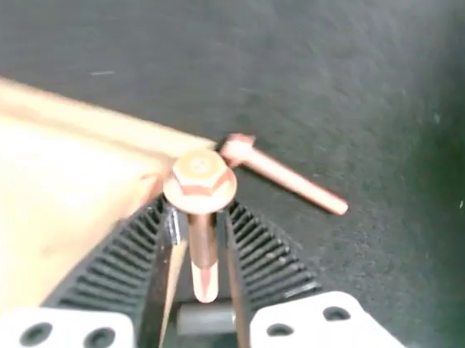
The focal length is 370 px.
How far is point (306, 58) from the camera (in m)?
0.188
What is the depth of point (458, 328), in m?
0.206
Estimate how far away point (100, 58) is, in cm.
20.2
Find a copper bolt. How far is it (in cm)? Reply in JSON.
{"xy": [237, 150], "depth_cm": 20.3}
